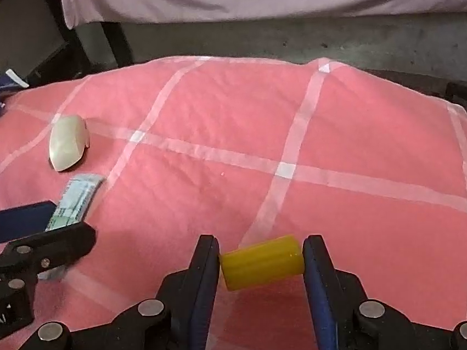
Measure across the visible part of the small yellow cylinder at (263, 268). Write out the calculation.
True size ≈ 1.5 cm
Opposite edges: (257, 244), (268, 284)
Size in the image = sqrt((268 - 257)^2 + (284 - 244)^2) = 41 px
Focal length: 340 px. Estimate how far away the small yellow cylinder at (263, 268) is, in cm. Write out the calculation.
Depth = focal length * true size / size in the image = 340 * 1.5 / 41 = 12.4 cm
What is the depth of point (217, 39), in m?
1.142
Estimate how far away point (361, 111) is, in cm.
19.9
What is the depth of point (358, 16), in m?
0.917
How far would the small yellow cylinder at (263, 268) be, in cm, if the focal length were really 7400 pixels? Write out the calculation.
Depth = focal length * true size / size in the image = 7400 * 1.5 / 41 = 270.7 cm
